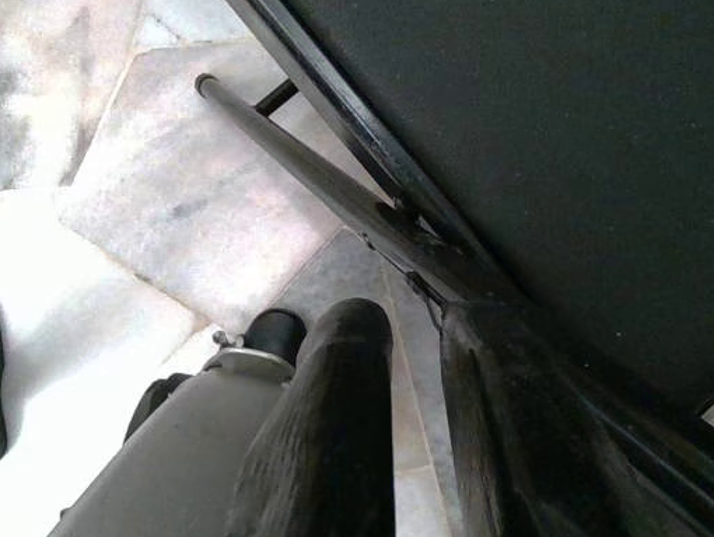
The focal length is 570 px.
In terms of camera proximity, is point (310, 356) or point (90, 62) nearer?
point (310, 356)

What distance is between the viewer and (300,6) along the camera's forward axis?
0.231 meters

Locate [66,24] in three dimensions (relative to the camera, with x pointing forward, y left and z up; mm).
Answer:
(613, 303, 255)

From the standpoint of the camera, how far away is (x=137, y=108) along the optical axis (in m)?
0.622

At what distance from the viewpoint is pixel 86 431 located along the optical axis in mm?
644

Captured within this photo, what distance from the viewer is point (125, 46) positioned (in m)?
0.617

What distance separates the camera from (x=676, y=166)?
0.781ft

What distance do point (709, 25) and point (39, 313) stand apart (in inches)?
25.90

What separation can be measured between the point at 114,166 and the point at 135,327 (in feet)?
0.585

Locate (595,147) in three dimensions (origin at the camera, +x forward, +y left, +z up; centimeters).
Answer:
(23.5, -10.2, 5.1)

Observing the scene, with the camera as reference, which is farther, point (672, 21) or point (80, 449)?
point (80, 449)

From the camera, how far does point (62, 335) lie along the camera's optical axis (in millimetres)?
640

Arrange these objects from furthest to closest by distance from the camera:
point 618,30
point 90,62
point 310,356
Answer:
point 90,62 → point 618,30 → point 310,356

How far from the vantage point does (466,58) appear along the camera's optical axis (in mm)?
230

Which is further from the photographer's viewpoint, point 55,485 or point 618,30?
point 55,485

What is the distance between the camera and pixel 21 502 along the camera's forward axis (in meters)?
0.638

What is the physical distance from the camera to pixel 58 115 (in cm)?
61.7

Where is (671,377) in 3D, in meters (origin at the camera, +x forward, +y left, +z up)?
(0.244, -0.142, -0.049)

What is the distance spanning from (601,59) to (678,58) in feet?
0.115

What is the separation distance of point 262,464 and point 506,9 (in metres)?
0.222

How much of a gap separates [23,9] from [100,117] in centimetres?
13.0

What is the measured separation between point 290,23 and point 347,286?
0.436 meters

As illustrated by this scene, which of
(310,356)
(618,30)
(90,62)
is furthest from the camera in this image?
(90,62)
